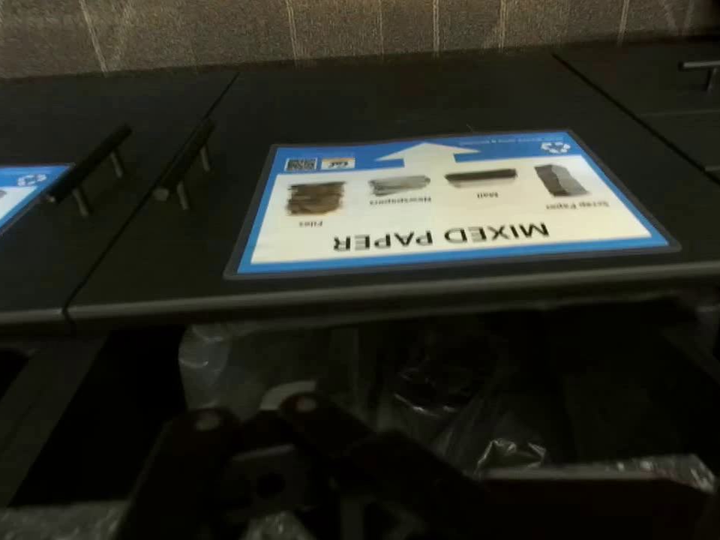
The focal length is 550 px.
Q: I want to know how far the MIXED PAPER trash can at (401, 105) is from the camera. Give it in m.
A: Approx. 0.626 m
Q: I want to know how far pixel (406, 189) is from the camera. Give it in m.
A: Approx. 0.440 m
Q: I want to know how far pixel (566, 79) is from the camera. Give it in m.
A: Approx. 0.680 m
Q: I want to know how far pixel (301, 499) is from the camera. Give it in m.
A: Approx. 0.116 m
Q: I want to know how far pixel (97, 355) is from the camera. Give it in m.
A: Approx. 0.339 m
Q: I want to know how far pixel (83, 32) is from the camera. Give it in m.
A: Approx. 0.887 m
